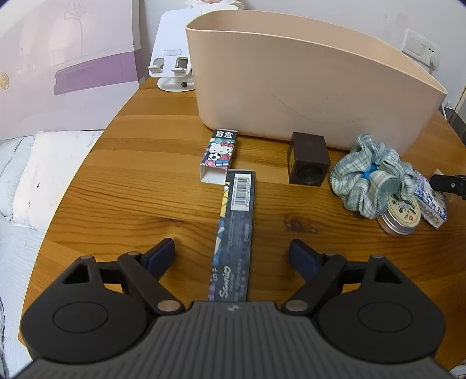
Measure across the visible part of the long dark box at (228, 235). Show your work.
Real size ≈ 2.4 cm
Opposite edges: (216, 234), (251, 238)
Size in pixels = √((251 - 216)² + (238 - 234)²) = 35 px
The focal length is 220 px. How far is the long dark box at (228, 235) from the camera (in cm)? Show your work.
Depth = focal length · real size / size in pixels = 220 · 2.4 / 35 = 15.1 cm
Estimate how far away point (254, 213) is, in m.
0.19
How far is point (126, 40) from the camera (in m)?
0.43
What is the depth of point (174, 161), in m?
0.22
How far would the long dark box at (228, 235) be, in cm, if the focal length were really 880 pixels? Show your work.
Depth = focal length · real size / size in pixels = 880 · 2.4 / 35 = 60.3 cm
